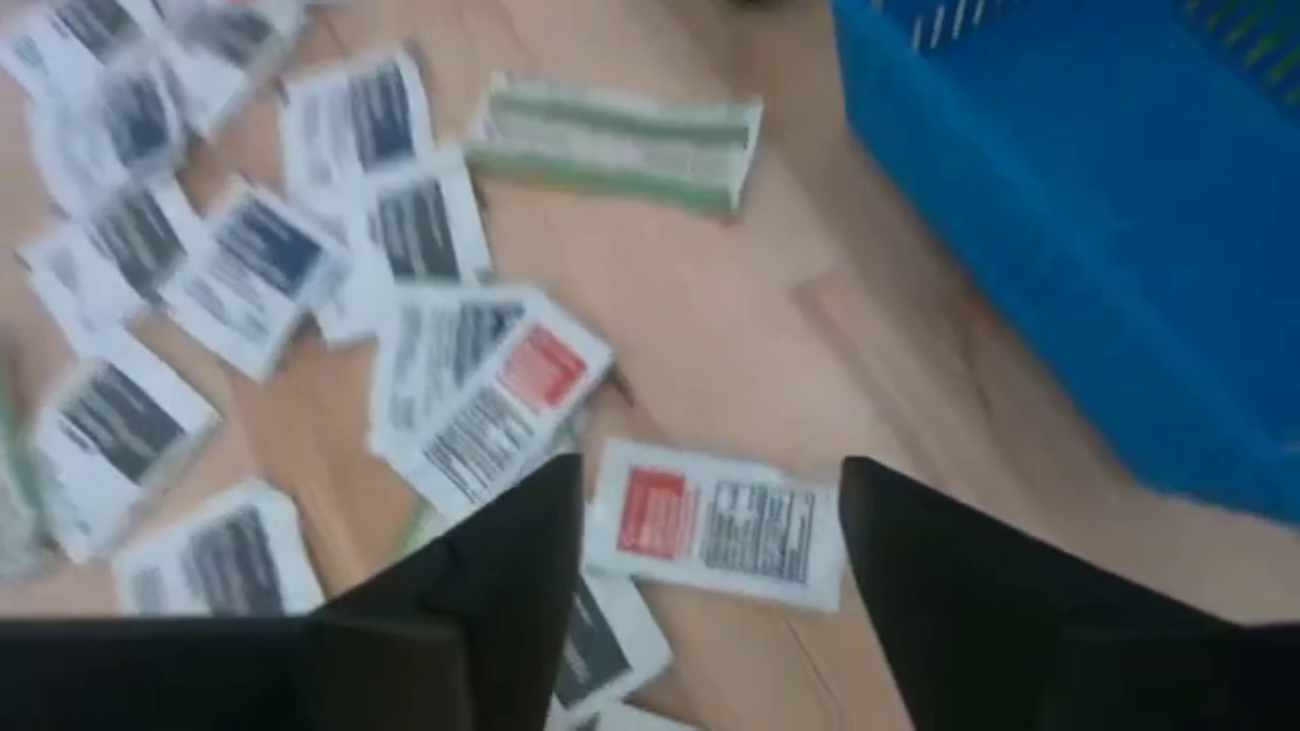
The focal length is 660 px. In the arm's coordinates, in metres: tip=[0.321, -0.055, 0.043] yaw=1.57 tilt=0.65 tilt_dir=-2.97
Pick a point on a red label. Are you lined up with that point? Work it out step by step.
Red label: at (543, 372)
Going straight down, the gripper lands at: (722, 506)
Gap right in the image ≈ -0.047 m
Gap up in the image ≈ 0.037 m
Image right, in the arm's axes = (cos(yaw), sin(yaw)) = (cos(1.57), sin(1.57)) = (0.001, 1.000)
Image up, in the arm's axes = (-sin(yaw), cos(yaw)) = (-1.000, 0.001)
Move = gap right · image right + gap up · image up = -0.047 · (0.001, 1.000) + 0.037 · (-1.000, 0.001) = (-0.037, -0.047) m
New position = tip + move = (0.321, -0.055) + (-0.037, -0.047) = (0.284, -0.102) m
Distance to move = √((-0.037)² + (-0.047)²) = 0.060 m
Lined up (within 0.02 m)? 0.060 ≥ 0.02, so no
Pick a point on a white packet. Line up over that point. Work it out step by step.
White packet: at (701, 520)
Going straight down, the gripper lands at: (722, 506)
Gap right in the image ≈ -0.005 m
Gap up in the image ≈ -0.003 m
Image right, in the arm's axes = (cos(yaw), sin(yaw)) = (cos(1.57), sin(1.57)) = (0.001, 1.000)
Image up, in the arm's axes = (-sin(yaw), cos(yaw)) = (-1.000, 0.001)
Move = gap right · image right + gap up · image up = -0.005 · (0.001, 1.000) + (-0.003) · (-1.000, 0.001) = (0.003, -0.005) m
New position = tip + move = (0.321, -0.055) + (0.003, -0.005) = (0.324, -0.060) m
Distance to move = √(0.003² + (-0.005)²) = 0.006 m
Lined up already (within 0.02 m)? 0.006 < 0.02, so yes
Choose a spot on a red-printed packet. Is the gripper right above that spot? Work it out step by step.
Red-printed packet: at (490, 429)
Going straight down, the gripper lands at: (722, 506)
Gap right in the image ≈ -0.061 m
Gap up in the image ≈ 0.021 m
Image right, in the arm's axes = (cos(yaw), sin(yaw)) = (cos(1.57), sin(1.57)) = (0.001, 1.000)
Image up, in the arm's axes = (-sin(yaw), cos(yaw)) = (-1.000, 0.001)
Move = gap right · image right + gap up · image up = -0.061 · (0.001, 1.000) + 0.021 · (-1.000, 0.001) = (-0.021, -0.061) m
New position = tip + move = (0.321, -0.055) + (-0.021, -0.061) = (0.300, -0.116) m
Distance to move = √((-0.021)² + (-0.061)²) = 0.065 m
Lined up (within 0.02 m)? 0.065 ≥ 0.02, so no
